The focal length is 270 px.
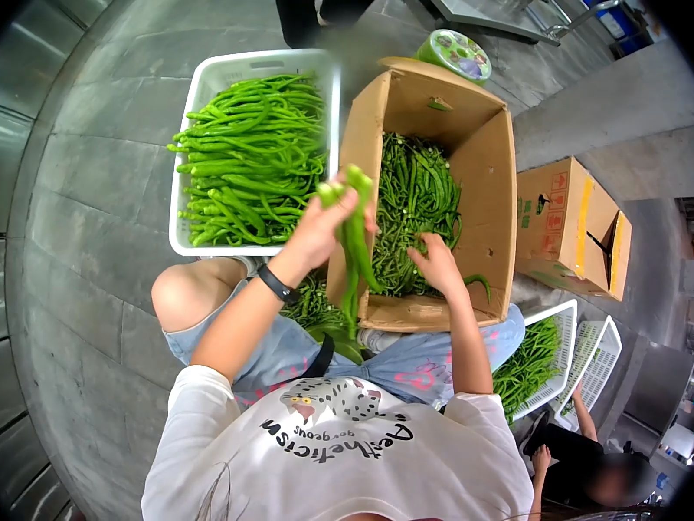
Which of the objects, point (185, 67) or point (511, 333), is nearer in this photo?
point (511, 333)

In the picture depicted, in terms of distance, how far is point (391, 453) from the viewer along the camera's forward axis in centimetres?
25.2

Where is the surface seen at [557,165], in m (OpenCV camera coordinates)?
(0.643, -0.294, 0.584)

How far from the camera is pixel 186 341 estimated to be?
12.77 inches

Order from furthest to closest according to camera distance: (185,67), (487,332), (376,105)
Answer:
1. (185,67)
2. (487,332)
3. (376,105)

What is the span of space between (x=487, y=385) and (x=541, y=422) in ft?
4.187

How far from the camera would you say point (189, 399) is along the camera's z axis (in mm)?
241

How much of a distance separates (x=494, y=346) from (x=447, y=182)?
0.511 meters

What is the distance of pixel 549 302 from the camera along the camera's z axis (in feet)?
3.089

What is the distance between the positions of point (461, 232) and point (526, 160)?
39.9 cm

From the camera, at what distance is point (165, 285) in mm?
319

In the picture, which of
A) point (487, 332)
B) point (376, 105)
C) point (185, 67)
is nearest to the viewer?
point (376, 105)

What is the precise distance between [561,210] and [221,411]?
0.832 m

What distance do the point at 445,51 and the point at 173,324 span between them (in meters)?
0.999

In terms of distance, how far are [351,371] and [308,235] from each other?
12.83 inches

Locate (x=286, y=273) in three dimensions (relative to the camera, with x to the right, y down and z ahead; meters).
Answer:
(-0.074, 0.015, 0.320)

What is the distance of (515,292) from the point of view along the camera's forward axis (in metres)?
0.928

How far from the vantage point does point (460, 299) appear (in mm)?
398

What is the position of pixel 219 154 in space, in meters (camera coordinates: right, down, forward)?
(-0.259, -0.219, 0.468)

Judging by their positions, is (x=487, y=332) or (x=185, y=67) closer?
(x=487, y=332)

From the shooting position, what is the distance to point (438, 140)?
0.781 m

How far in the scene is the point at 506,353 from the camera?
1.649 ft
